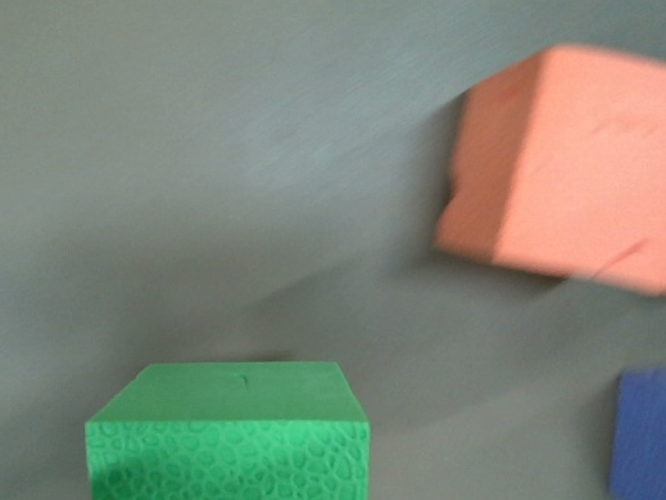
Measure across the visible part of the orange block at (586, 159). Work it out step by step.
Actual size ~ 6.3 cm
Edge pixels: (563, 276), (609, 50)
Size in pixels = sqrt((609 - 563)**2 + (276 - 50)**2) = 231 px
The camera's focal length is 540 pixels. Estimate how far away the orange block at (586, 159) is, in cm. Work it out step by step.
Distance = focal length * actual size / size in pixels = 540 * 6.3 / 231 = 14.7 cm
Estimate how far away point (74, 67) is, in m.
0.192
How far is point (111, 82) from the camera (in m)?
0.194
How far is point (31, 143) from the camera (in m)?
0.197
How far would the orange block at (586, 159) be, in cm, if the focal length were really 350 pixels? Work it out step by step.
Distance = focal length * actual size / size in pixels = 350 * 6.3 / 231 = 9.5 cm
